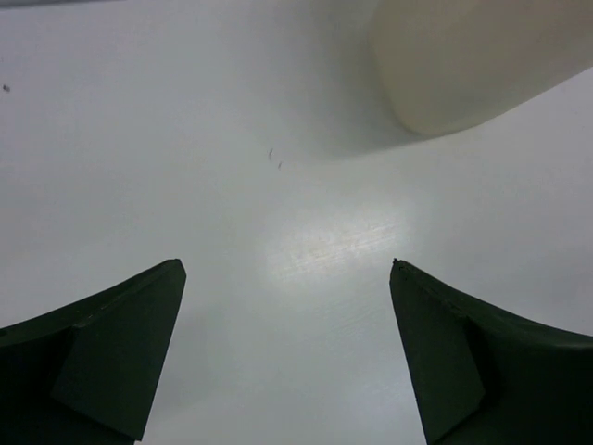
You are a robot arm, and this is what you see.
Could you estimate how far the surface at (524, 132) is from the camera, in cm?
Around 51.7 cm
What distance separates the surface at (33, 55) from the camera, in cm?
Around 37.8 cm
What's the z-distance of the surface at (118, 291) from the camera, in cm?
Around 10.7 cm
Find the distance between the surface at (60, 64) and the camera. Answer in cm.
Around 38.2 cm
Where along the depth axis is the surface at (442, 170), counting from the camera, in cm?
Around 47.1 cm
